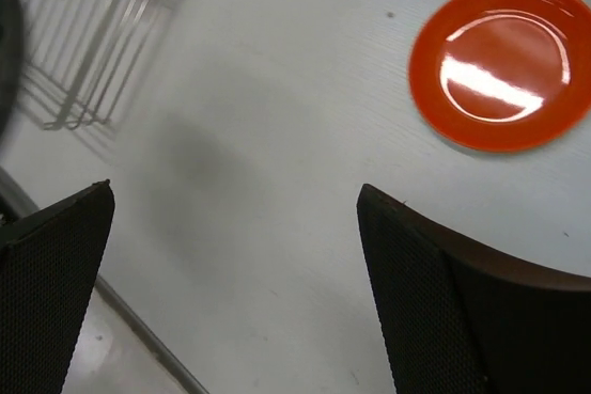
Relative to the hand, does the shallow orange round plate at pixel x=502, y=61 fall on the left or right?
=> Right, no doubt.
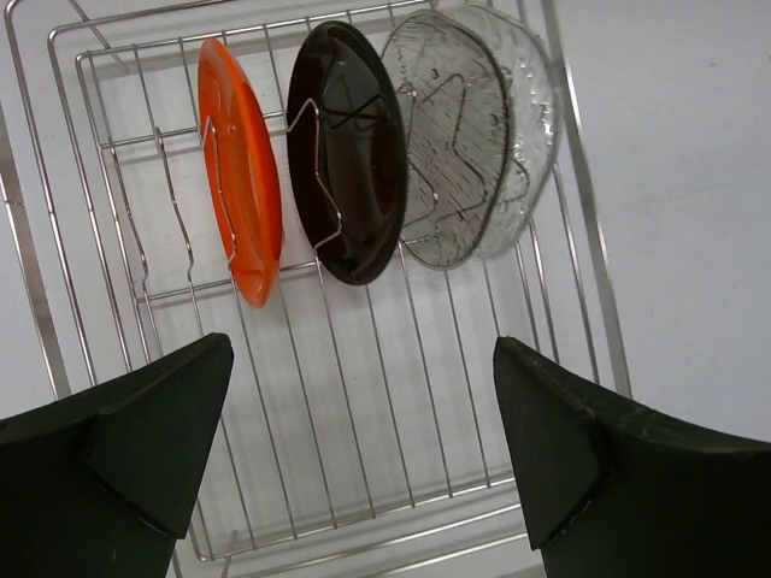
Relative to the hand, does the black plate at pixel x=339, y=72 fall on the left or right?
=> Left, no doubt.
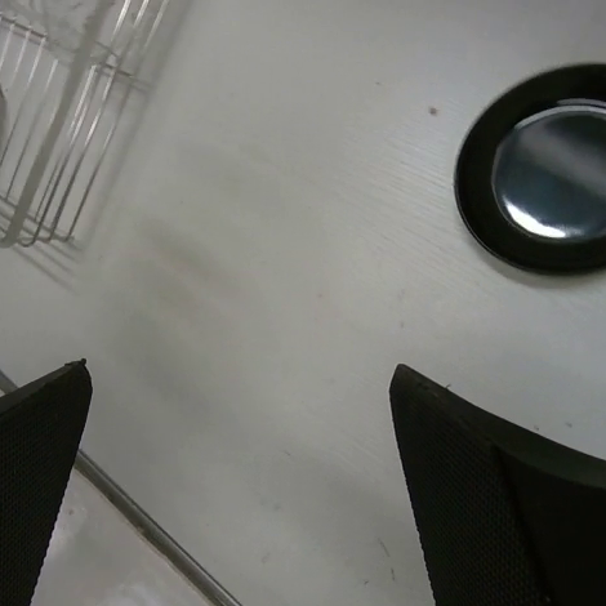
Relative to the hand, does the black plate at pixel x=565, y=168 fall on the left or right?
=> Right, no doubt.
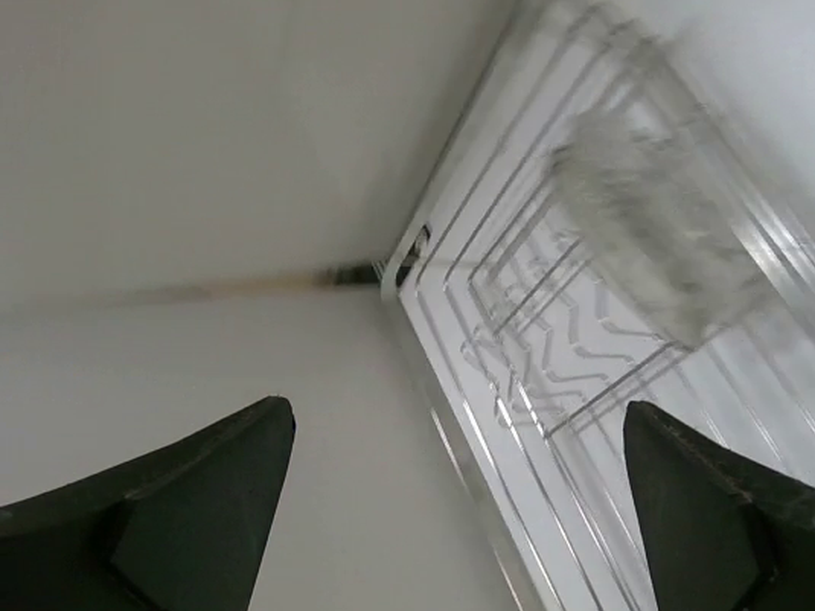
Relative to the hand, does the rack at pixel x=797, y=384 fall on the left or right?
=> Right, no doubt.
